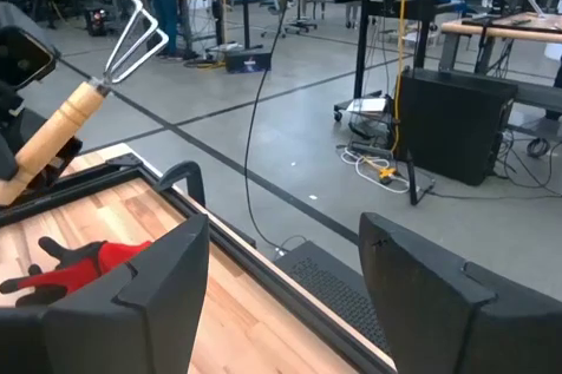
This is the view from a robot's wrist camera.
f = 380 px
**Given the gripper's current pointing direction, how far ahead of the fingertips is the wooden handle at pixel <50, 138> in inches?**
Around 5.1 inches.

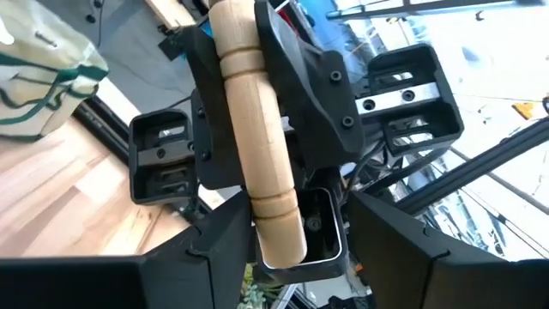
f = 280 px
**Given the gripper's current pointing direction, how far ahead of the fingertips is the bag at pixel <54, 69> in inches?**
Around 9.5 inches.

